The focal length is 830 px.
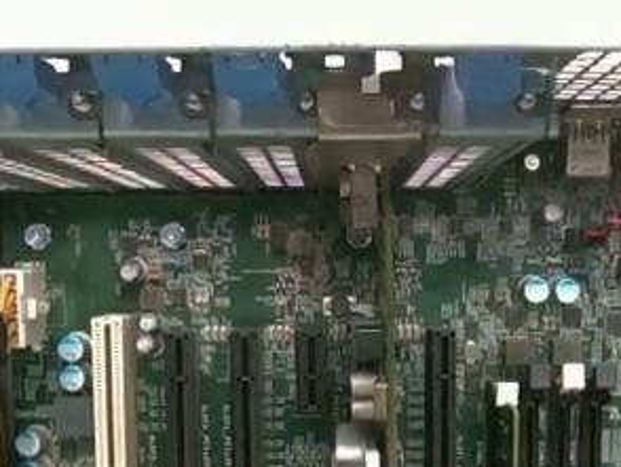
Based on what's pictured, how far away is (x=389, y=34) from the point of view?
0.378 feet

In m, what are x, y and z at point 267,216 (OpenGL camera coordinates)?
(-0.013, 0.005, -0.267)

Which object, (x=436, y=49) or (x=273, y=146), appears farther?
(x=273, y=146)

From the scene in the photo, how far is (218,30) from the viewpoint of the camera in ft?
0.38

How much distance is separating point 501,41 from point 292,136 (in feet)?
0.17

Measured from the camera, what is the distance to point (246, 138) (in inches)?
6.38

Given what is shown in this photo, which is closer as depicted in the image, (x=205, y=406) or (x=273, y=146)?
(x=273, y=146)

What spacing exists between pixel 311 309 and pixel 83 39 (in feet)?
0.52

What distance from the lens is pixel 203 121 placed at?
158 millimetres

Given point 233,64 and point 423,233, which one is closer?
point 233,64

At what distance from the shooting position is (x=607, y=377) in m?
0.24

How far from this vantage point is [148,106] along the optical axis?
0.16m

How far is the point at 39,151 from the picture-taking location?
17.7cm

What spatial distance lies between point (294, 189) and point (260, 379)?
0.06 meters

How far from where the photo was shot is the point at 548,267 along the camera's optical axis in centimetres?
26.2

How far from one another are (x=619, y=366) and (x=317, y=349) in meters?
0.10

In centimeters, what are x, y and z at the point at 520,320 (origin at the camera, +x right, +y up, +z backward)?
(6.7, -2.8, -26.2)

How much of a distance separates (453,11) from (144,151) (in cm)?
8.3

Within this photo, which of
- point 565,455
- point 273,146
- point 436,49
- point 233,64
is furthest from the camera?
point 565,455

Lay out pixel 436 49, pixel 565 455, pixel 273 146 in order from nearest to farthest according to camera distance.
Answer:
1. pixel 436 49
2. pixel 273 146
3. pixel 565 455

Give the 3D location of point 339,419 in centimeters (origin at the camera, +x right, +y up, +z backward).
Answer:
(0.9, -5.9, -26.1)

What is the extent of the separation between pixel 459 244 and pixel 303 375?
0.212ft

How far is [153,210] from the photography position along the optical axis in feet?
0.88
